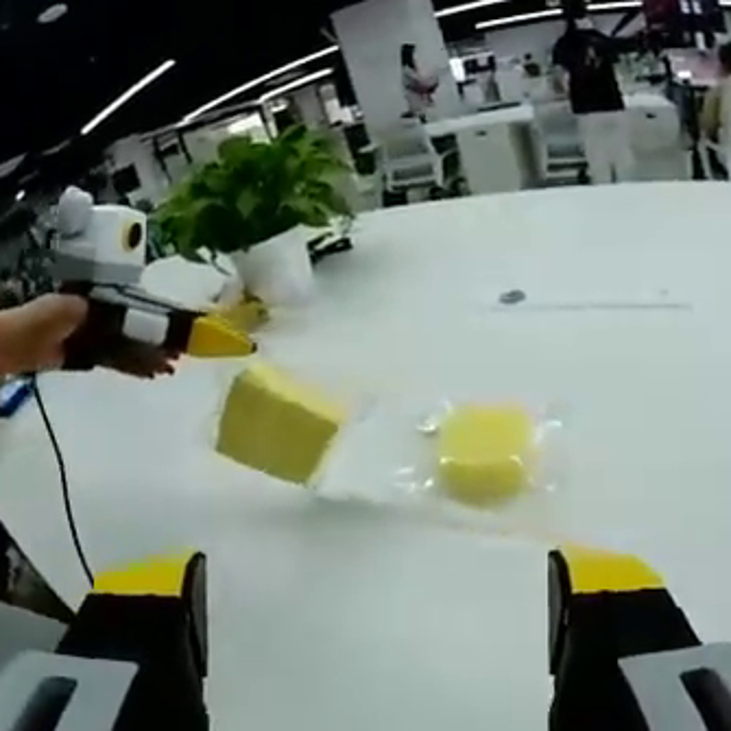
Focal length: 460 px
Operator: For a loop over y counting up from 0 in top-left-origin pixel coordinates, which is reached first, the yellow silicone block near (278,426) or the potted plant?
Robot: the potted plant
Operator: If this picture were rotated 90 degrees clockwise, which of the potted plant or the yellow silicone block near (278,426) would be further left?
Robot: the yellow silicone block
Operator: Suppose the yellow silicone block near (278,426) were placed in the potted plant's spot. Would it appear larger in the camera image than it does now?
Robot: no
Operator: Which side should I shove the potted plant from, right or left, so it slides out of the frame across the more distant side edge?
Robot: left
